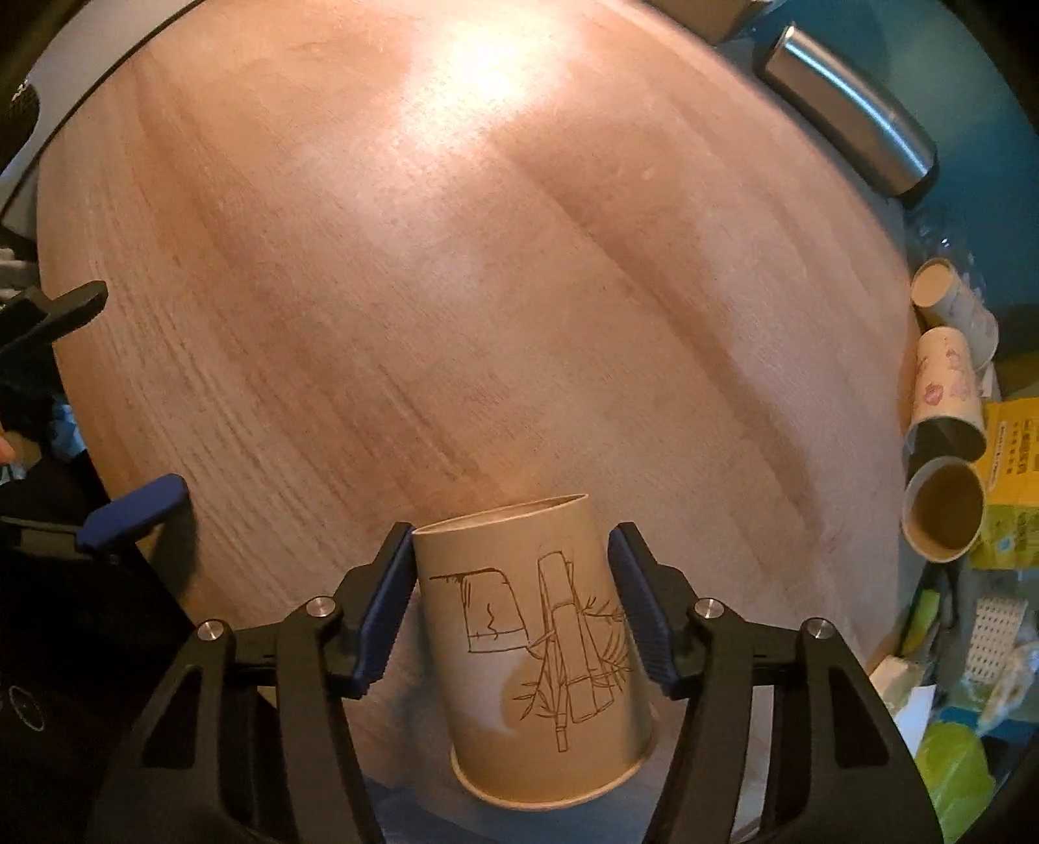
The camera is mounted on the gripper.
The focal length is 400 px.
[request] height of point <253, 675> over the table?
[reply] It's 7.6 cm up.
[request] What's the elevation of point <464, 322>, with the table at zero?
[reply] Its height is 0.0 cm.
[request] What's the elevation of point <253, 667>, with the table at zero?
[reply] It's 7.6 cm up.
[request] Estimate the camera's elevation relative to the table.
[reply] The camera is at 14.3 cm.
